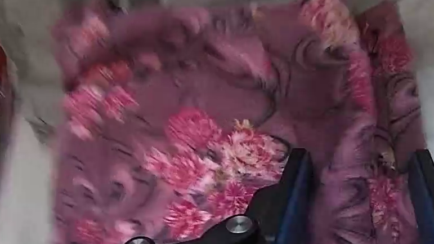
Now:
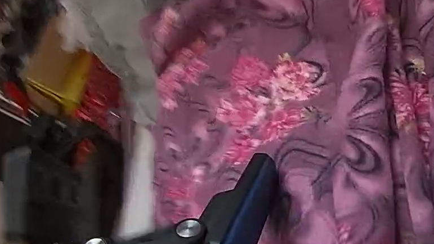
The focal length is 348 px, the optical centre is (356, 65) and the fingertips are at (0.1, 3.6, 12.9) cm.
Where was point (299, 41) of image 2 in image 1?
[263, 111]
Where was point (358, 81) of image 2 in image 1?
[346, 179]
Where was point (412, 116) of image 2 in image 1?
[386, 214]
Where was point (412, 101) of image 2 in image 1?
[384, 198]
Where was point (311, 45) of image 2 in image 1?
[275, 118]
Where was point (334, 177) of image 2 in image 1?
out of view
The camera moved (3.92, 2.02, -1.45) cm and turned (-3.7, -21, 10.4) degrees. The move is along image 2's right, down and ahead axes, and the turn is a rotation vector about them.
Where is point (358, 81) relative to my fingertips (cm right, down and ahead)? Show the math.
Match in image 1: (346, 179)
Lens distortion: small
Corrected for the turn = (346, 179) rotated by (3.7, 21, -10.4) degrees = (497, 149)
Disparity in x = 497 - 358 = 139 px
Pixels from centre = 497 - 356 = 141 px
Depth = (focal length · move right - pixels from centre · move ahead) / disparity = (348 · 3.92 - 141 · (-1.45)) / 139 = (1364.16 - (-204.45)) / 139 = 1568.61 / 139 = 11.3 cm
Right of the camera = (x - centre x) · depth / focal length = (358 - 356) · 11.3 / 348 = 0.1 cm
Down from the camera = (y - centre y) · depth / focal length = (81 - 65) · 11.3 / 348 = 0.5 cm
From the fingertips = (right, down, depth) - fingertips = (0.1, 0.5, 11.3) - (0.1, 3.6, 12.9) = (0.0, -3.1, -1.6) cm
Would the fingertips close on that exact spot? no
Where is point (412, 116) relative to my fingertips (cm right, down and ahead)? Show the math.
Match in image 1: (386, 214)
Lens distortion: noticeable, but triangulation still works here
Corrected for the turn = (386, 214) rotated by (3.7, 21, -10.4) degrees = (550, 183)
Disparity in x = 550 - 412 = 138 px
Pixels from centre = 550 - 356 = 194 px
Depth = (focal length · move right - pixels from centre · move ahead) / disparity = (348 · 3.92 - 194 · (-1.45)) / 138 = (1364.16 - (-281.3)) / 138 = 1645.46 / 138 = 11.9 cm
Right of the camera = (x - centre x) · depth / focal length = (412 - 356) · 11.9 / 348 = 1.9 cm
Down from the camera = (y - centre y) · depth / focal length = (116 - 65) · 11.9 / 348 = 1.7 cm
From the fingertips = (right, down, depth) - fingertips = (1.9, 1.7, 11.9) - (0.1, 3.6, 12.9) = (1.8, -1.9, -1.0) cm
Would the fingertips close on that exact spot? no
